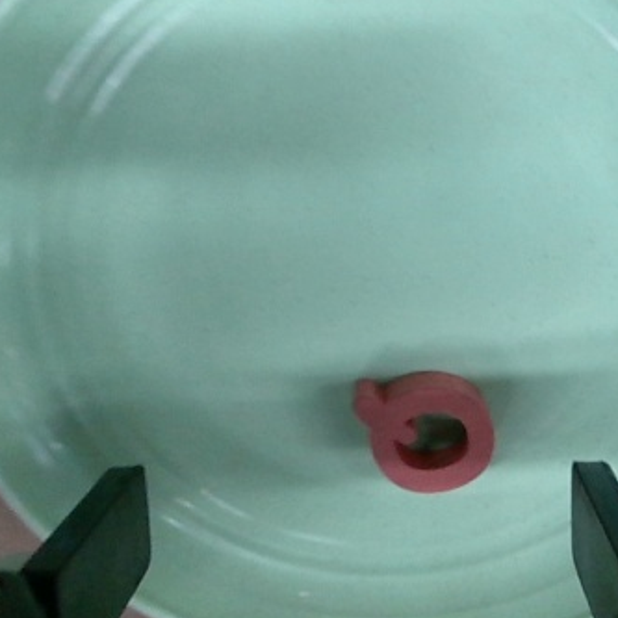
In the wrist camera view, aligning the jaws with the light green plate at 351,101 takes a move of 0cm to the left and 8cm up.
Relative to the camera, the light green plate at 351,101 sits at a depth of 16cm.
